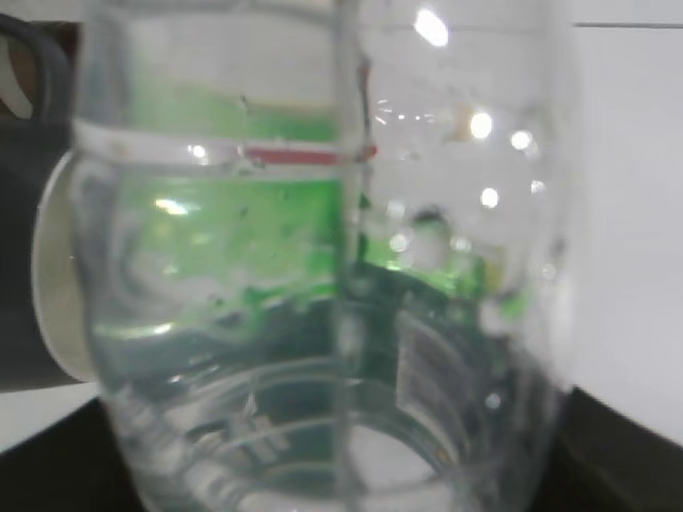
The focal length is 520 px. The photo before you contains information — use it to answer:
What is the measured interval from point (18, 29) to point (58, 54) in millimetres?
12

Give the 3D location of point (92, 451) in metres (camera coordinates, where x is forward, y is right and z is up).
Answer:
(0.068, -0.032, -0.028)

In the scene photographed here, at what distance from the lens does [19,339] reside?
0.434 feet

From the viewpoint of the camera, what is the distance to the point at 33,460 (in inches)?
2.55

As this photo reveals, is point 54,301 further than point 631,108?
No

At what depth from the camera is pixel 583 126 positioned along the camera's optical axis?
12.50 inches

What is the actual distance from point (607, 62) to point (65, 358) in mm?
318

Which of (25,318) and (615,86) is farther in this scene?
(615,86)

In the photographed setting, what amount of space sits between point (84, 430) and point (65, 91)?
0.12 m

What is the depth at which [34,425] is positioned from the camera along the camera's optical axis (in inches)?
9.22

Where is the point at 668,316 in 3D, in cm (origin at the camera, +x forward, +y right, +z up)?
(29.4, 18.1, -4.4)

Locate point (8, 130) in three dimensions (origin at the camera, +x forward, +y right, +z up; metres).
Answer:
(0.139, -0.089, 0.028)

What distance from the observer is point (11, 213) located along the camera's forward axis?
0.13m

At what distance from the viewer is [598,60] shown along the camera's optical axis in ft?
1.03

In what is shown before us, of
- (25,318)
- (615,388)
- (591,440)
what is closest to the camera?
(591,440)

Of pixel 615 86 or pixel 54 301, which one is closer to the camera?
pixel 54 301

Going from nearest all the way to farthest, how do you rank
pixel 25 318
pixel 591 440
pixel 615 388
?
pixel 591 440
pixel 25 318
pixel 615 388

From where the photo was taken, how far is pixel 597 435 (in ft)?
0.23

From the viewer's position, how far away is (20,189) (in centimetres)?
12.8

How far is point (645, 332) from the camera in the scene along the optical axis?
0.30m

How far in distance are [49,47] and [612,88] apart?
0.964 feet

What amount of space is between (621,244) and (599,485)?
0.920 feet

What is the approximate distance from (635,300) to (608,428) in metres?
0.27
